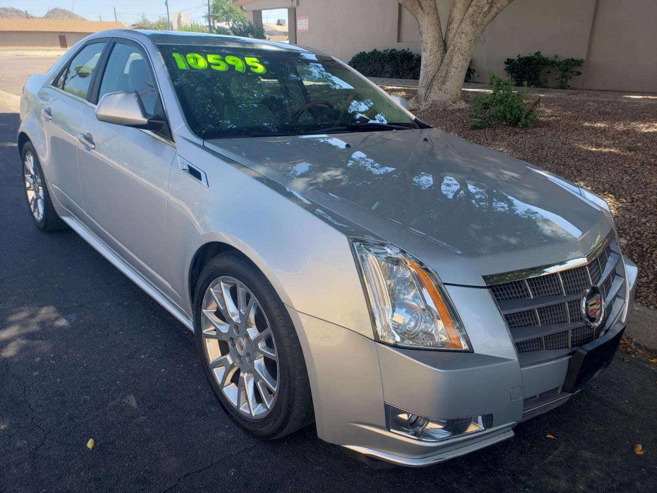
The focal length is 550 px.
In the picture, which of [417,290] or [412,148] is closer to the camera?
[417,290]

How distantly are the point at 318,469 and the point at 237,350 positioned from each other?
663 millimetres

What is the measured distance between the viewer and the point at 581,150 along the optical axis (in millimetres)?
7180

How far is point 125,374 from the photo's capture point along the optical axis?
3.12 metres

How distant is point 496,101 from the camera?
8602 mm

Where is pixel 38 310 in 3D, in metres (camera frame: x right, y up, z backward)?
(-2.01, -0.44, -3.81)

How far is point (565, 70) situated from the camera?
14555 mm

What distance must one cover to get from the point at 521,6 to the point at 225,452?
641 inches

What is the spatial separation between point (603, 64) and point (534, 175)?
13352 mm

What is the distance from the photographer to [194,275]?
9.45ft

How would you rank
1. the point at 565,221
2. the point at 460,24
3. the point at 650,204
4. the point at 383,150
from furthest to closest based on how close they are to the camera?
1. the point at 460,24
2. the point at 650,204
3. the point at 383,150
4. the point at 565,221

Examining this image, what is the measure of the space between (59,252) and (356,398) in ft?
12.1

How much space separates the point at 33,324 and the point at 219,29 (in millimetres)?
68494

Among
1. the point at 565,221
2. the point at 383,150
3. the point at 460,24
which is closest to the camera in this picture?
the point at 565,221

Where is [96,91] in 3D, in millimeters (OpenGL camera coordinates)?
(-1679, 1124, -3973)

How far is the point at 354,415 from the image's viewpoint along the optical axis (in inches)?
83.4

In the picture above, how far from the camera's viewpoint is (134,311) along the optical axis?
384 centimetres

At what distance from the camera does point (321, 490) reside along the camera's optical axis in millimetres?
2355

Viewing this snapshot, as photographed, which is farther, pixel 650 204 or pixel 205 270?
pixel 650 204

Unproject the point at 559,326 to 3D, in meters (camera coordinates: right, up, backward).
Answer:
(0.94, -0.32, -2.23)

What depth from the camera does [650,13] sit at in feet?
43.0

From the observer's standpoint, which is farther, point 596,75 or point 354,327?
point 596,75

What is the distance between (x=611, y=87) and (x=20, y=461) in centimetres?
1550
